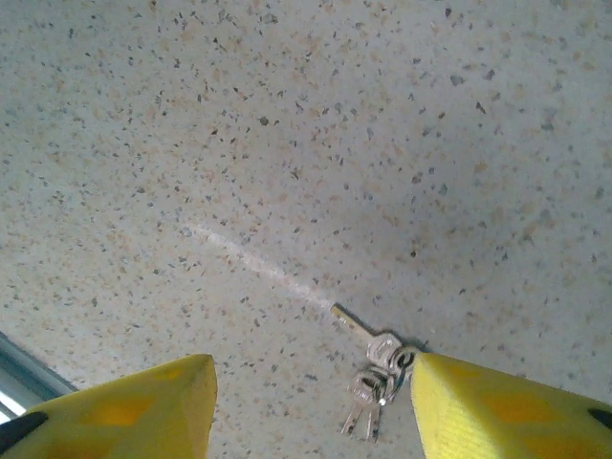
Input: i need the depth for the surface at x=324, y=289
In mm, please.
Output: About 154 mm from the camera.
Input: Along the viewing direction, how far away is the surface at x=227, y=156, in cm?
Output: Maybe 15.6 cm.
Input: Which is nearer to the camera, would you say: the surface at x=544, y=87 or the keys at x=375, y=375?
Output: the surface at x=544, y=87
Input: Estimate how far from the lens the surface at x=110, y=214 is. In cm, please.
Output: I'd say 18.4 cm.
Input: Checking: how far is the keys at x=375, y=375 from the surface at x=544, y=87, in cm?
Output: Roughly 11.9 cm.
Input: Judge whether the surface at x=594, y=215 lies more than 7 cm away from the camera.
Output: yes
